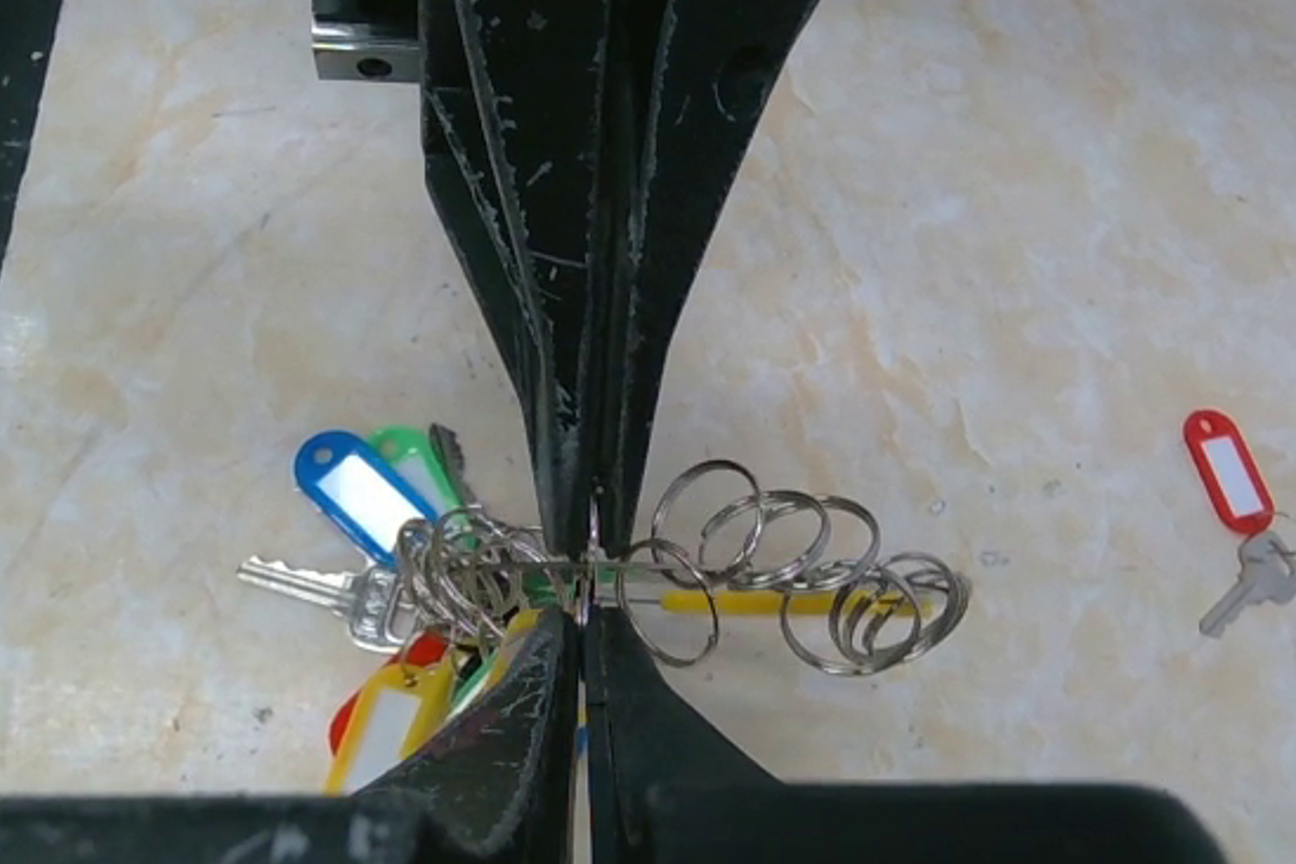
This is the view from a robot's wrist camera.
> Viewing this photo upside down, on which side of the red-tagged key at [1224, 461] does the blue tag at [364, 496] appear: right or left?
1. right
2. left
1
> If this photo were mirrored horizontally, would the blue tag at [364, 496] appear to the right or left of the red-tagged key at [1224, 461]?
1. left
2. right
2
